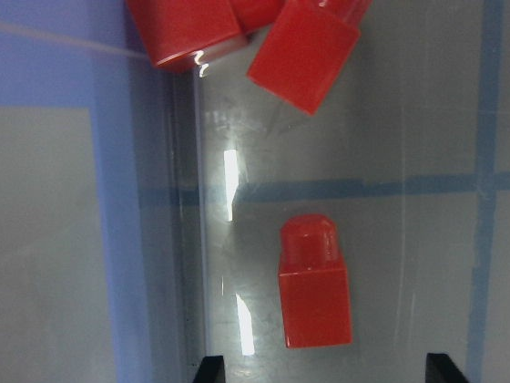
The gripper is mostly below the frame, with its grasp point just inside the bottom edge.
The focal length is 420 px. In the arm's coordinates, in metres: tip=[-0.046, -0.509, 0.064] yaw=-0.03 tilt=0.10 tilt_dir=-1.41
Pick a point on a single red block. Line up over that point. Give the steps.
Single red block: pixel (315, 284)
Spot straight below the gripper: (317, 330)
Error right in the picture ≈ -0.001 m
Error up in the picture ≈ 0.022 m
Picture right, in the arm's axes = (cos(yaw), sin(yaw)) = (cos(-0.03), sin(-0.03)) = (1.000, -0.030)
Picture up, in the arm's axes = (-sin(yaw), cos(yaw)) = (0.030, 1.000)
Move = error right · picture right + error up · picture up = -0.001 · (1.000, -0.030) + 0.022 · (0.030, 1.000) = (0.000, 0.022) m
Goal = tip + move = (-0.046, -0.509) + (0.000, 0.022) = (-0.046, -0.487) m
Length of the move = √(0.000² + 0.022²) = 0.022 m
Lined up before the move (within 0.02 m)? 0.022 ≥ 0.02, so no
